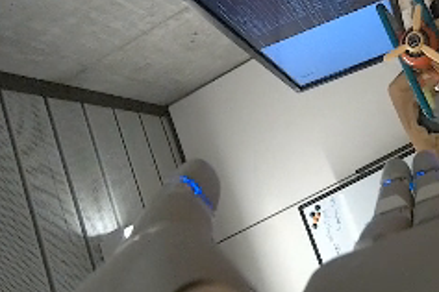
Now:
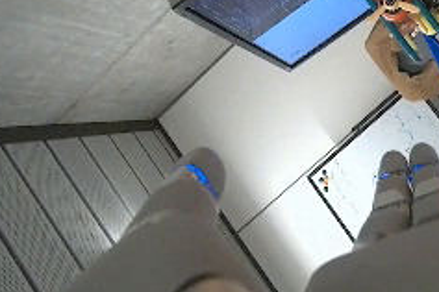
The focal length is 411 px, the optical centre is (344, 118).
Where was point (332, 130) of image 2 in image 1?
[336, 166]
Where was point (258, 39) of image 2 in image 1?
[266, 49]
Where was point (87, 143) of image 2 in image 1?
[89, 112]
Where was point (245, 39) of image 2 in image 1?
[251, 45]
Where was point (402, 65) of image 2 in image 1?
[422, 119]
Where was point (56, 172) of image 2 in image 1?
[46, 133]
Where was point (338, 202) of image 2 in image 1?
[323, 241]
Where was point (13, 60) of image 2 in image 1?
[29, 8]
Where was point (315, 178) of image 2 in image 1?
[307, 211]
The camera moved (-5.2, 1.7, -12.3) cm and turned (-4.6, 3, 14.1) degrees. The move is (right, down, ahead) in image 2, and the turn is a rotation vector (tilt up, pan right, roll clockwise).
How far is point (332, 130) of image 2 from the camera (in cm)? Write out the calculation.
Match in image 1: (336, 166)
Lens distortion: small
Corrected for the turn = (336, 166) rotated by (4.6, -3, -14.1) degrees = (323, 136)
Shift in x = 323 − 332 = -9 px, too small to triangulate
Estimated depth ≈ 240.0 cm
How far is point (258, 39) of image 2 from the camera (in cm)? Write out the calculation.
Match in image 1: (266, 49)
Lens distortion: small, but non-square pixels can throw off triangulation
Estimated depth ≈ 108.5 cm
